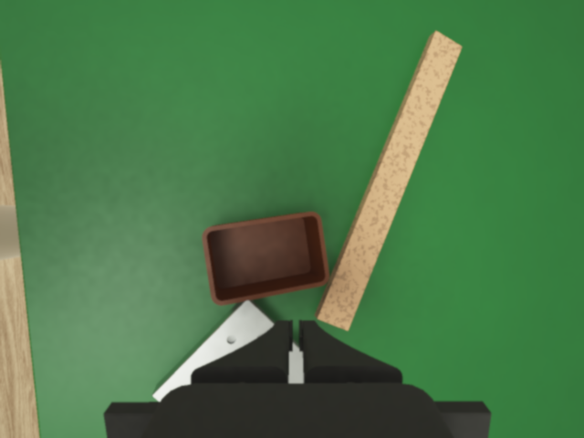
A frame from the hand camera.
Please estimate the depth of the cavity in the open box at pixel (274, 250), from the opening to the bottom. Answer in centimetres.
3.7
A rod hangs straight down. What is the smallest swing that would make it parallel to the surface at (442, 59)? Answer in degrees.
90
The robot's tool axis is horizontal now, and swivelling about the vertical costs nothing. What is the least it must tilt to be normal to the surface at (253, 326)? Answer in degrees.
90
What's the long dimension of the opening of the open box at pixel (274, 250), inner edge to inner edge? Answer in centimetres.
6.9
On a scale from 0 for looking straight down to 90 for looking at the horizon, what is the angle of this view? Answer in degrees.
11
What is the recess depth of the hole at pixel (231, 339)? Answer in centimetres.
0.4
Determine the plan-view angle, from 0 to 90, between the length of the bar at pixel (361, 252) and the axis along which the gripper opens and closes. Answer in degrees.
66
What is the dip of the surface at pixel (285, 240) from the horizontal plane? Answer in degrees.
0
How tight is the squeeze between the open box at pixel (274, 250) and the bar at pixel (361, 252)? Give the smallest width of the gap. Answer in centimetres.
1.5
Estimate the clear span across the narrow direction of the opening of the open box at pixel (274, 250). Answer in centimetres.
4.2
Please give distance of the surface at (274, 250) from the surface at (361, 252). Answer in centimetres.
6.6
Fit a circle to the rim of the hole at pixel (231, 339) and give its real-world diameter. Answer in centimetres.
0.6
